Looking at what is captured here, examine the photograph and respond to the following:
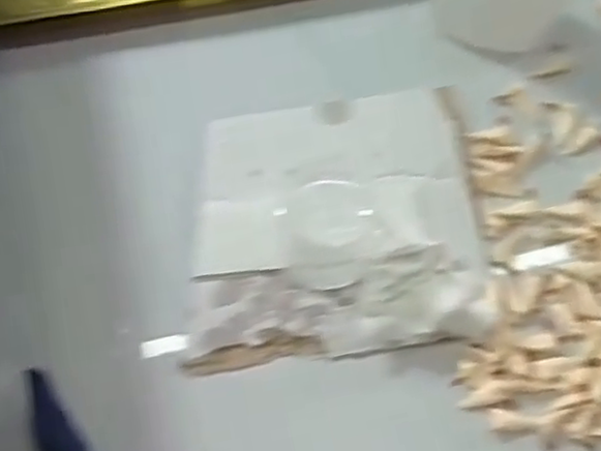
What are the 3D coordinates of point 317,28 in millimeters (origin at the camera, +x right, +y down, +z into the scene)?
(6, -73, 271)

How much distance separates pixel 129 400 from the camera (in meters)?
0.23

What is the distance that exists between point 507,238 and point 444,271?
0.03 metres

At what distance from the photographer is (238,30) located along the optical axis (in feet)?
0.89

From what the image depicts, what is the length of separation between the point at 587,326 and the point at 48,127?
7.78 inches

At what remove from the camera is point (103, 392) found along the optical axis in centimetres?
23.1

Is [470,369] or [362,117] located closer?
[470,369]

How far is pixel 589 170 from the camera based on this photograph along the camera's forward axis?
25.7 centimetres

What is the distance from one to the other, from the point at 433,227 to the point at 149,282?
98mm

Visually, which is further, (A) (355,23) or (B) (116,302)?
(A) (355,23)

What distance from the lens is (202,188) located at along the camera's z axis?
253 mm

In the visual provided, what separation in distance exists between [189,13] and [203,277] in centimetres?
10.2

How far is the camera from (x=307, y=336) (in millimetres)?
240

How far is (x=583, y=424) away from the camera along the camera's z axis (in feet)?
0.76

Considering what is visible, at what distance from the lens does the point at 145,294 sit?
24.2 cm

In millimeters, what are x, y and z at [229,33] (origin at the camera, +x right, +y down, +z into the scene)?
(-27, -71, 271)

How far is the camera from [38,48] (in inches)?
10.57

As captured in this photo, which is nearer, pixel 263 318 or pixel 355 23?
pixel 263 318

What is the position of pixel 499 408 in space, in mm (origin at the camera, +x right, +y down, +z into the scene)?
(64, 59, 237)

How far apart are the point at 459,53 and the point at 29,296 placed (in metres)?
0.17
